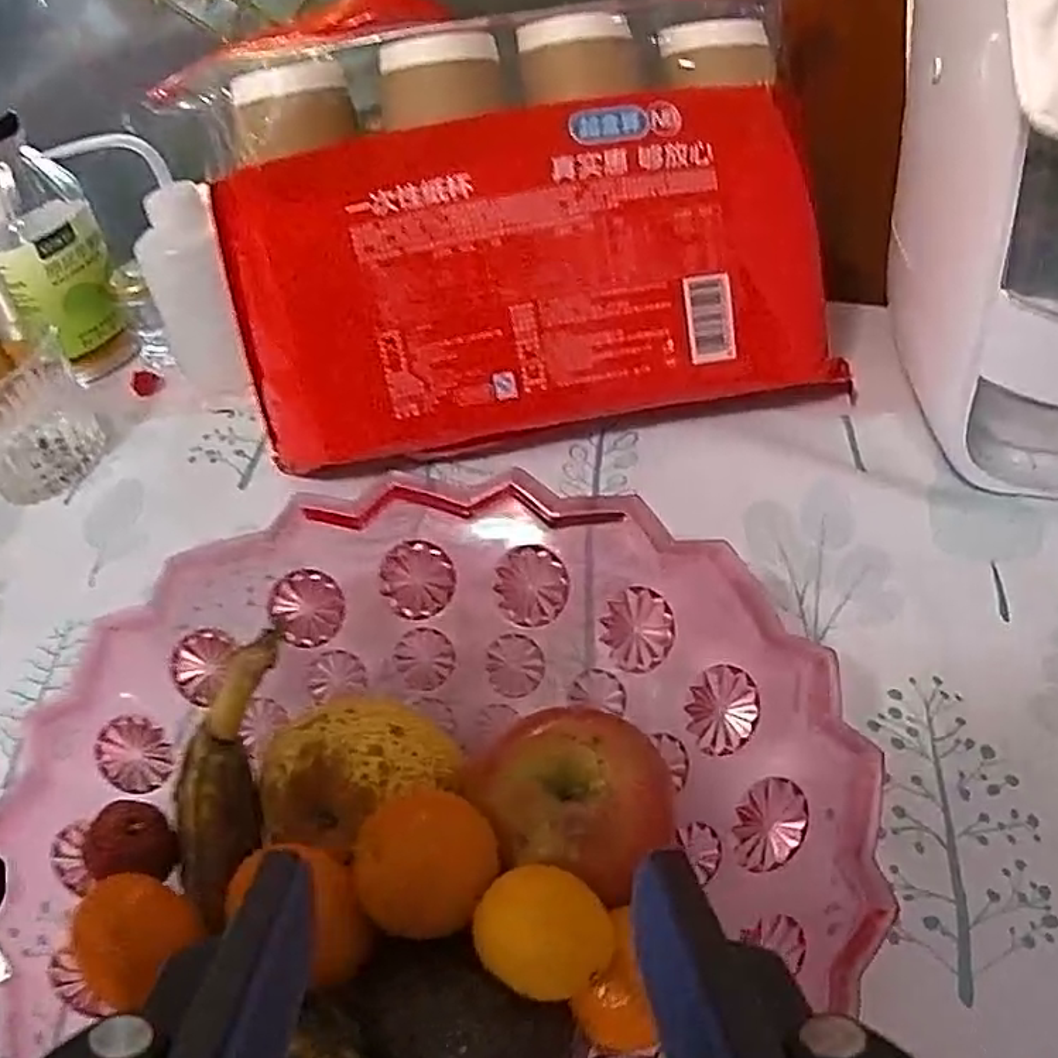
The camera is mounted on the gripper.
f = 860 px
how far is it the smaller orange located at (x=127, y=925) to the large orange located at (x=425, y=856)
Answer in m.
0.090
Tell me the width of the large orange located at (x=425, y=856) in the real world. Answer in m.
0.036
Which is at a greater distance from the camera, the pink fruit tray or the smaller orange located at (x=127, y=925)?
pink fruit tray
